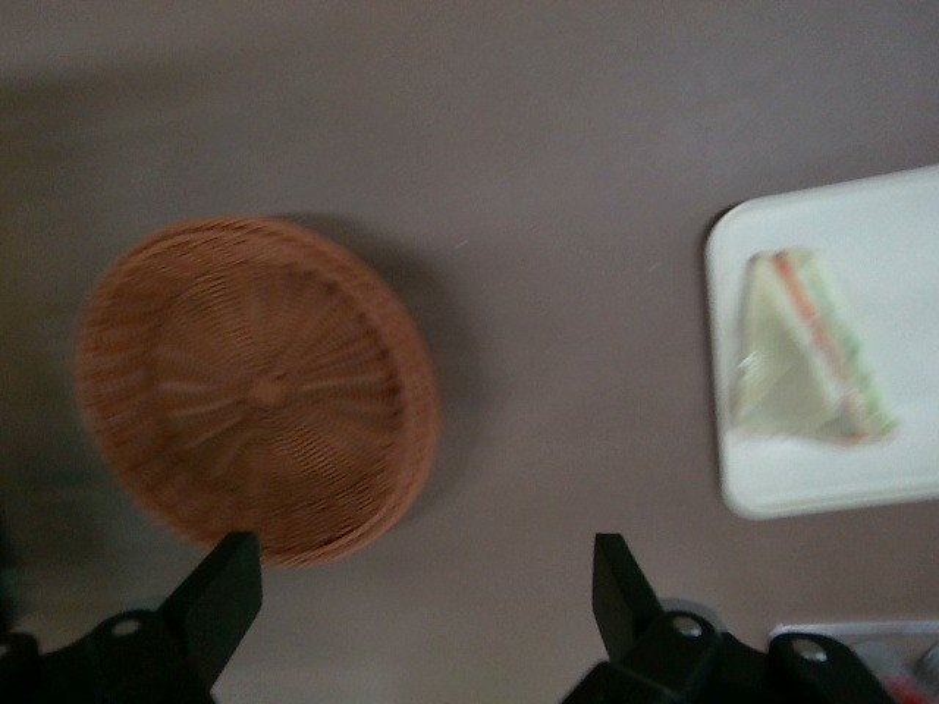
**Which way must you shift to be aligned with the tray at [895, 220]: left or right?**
Looks like right.

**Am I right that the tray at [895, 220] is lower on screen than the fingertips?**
No.

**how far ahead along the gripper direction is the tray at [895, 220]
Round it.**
11 in forward.

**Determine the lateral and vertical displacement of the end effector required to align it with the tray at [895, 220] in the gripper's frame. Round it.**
It's 13 in right and 4 in up in the gripper's frame.

